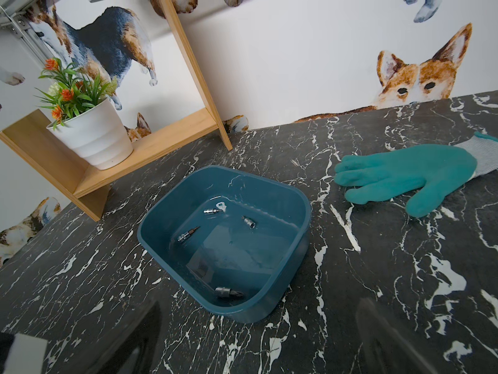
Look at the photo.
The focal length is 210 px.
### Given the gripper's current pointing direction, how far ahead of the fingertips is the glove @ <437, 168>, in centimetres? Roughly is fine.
It's 21 cm.

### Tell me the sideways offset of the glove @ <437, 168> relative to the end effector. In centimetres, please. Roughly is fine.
Probably 24 cm to the right.

